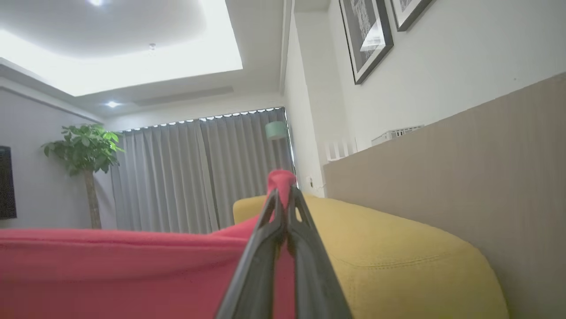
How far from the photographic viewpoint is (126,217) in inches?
137.54

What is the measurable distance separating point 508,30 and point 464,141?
1.265 ft

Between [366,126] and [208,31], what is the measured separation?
199.1 cm

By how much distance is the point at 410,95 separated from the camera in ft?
3.100

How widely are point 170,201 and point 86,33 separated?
7.719 feet

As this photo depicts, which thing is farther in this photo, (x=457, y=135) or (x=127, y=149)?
(x=127, y=149)

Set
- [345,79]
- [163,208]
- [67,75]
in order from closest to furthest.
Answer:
[345,79] → [67,75] → [163,208]

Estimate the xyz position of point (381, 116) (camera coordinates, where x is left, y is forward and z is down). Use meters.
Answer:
(-0.552, 1.213, -0.338)

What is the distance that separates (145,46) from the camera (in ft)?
7.750

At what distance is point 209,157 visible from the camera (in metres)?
3.610

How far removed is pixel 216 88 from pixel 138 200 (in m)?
2.194

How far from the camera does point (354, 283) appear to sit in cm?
36.3

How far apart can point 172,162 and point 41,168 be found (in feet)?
5.037

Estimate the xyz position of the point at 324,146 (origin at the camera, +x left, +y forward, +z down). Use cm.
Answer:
(-31.6, 167.5, -23.4)

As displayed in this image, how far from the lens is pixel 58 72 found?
7.869 feet

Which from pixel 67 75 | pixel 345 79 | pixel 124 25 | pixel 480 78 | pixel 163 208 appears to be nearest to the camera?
pixel 480 78

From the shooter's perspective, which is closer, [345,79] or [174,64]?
[345,79]

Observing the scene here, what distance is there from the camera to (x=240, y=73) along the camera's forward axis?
299.6 cm

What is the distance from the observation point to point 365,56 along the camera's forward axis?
1222 millimetres

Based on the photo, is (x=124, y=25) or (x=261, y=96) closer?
(x=124, y=25)

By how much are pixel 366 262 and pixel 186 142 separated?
3.740 meters

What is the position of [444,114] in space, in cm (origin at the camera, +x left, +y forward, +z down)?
(-58.7, 77.8, -22.7)

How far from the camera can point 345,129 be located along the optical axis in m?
1.696
